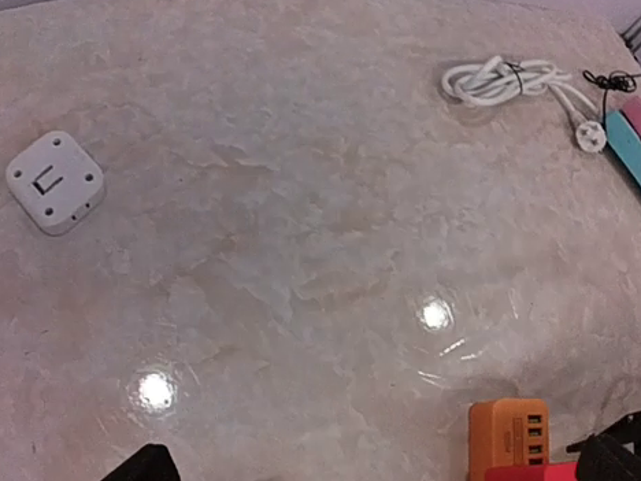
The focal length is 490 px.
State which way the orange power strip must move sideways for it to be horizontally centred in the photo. left
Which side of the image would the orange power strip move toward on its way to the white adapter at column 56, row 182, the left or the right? left
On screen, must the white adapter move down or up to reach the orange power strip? down
